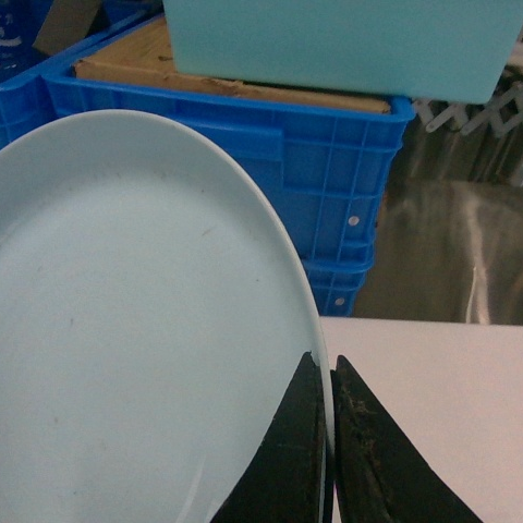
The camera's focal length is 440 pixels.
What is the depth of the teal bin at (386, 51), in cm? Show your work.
Real span: about 30.1 cm
Edges: (173, 51), (510, 51)
Apparent span = 510 - 173 = 337 px
Distance from the camera = focal length * real span / apparent span = 440 * 30.1 / 337 = 39.3 cm
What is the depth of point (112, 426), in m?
0.126
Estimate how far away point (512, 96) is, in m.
1.124
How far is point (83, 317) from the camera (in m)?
0.141
